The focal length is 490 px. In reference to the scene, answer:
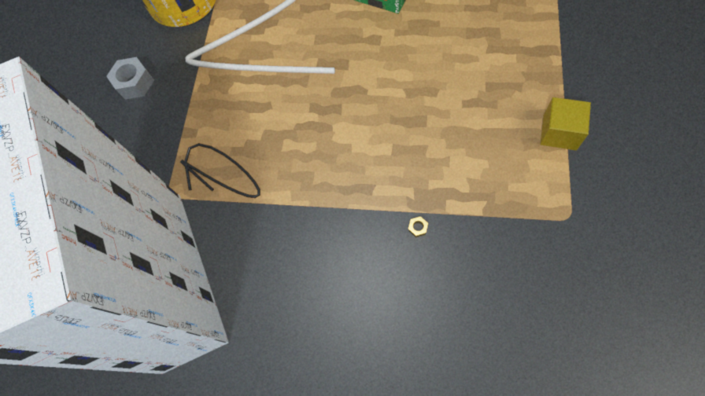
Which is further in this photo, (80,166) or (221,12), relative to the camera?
(221,12)

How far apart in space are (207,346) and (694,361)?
40.1 cm

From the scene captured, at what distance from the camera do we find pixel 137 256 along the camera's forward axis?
32.5 centimetres

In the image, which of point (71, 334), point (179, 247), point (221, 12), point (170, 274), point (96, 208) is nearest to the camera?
point (71, 334)

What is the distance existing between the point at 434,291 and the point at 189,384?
231mm

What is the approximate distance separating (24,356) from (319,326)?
0.228 metres

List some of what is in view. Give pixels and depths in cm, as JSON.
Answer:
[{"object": "nut", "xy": [415, 221], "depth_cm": 45.5}, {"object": "block", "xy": [565, 123], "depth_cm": 44.5}]

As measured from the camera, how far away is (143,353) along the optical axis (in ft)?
1.156

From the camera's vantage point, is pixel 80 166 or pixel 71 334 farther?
pixel 80 166

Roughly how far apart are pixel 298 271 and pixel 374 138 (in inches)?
6.08

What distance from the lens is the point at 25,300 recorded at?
0.756 ft

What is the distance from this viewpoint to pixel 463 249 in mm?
447

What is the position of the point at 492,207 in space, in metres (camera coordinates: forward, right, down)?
(0.458, 0.132, 0.009)

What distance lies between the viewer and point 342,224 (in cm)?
46.7

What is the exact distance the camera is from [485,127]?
0.489 m

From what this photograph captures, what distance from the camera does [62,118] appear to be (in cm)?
30.8

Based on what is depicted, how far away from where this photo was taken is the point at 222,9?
1.906ft

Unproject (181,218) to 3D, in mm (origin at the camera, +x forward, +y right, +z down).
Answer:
(463, -163, 20)
